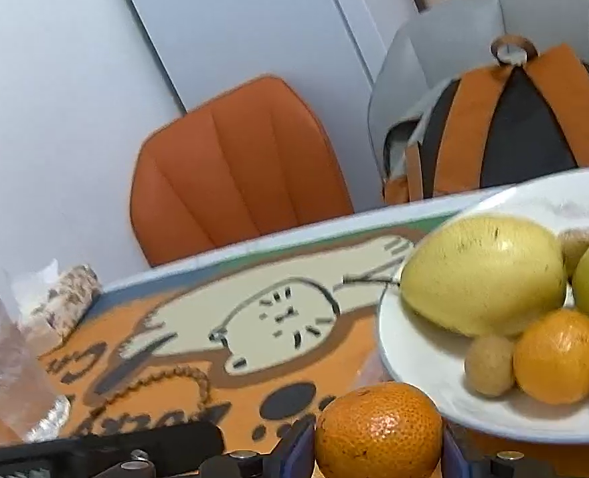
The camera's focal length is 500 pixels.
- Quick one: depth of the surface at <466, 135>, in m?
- 0.620m.
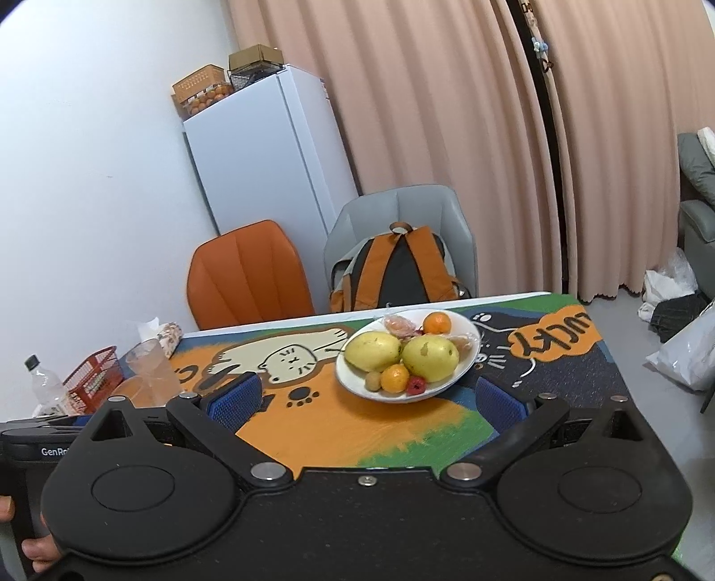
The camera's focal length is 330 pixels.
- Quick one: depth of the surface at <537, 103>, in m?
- 1.181m.
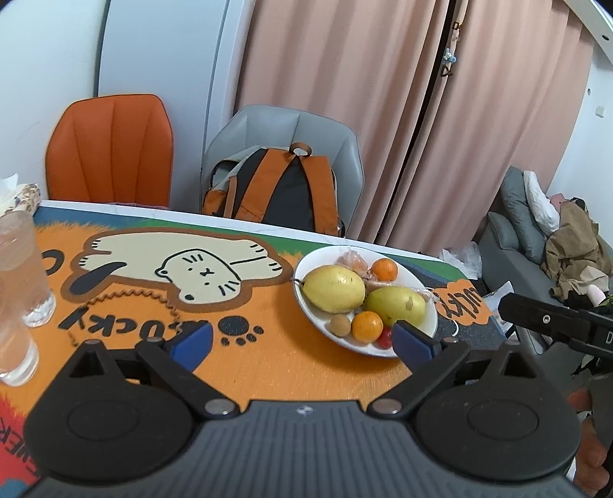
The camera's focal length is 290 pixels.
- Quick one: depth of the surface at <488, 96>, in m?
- 1.254m.
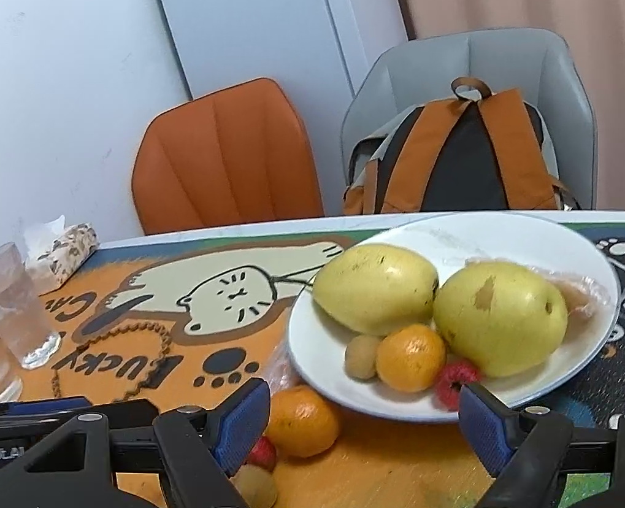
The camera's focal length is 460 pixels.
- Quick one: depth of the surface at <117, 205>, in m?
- 1.073m.
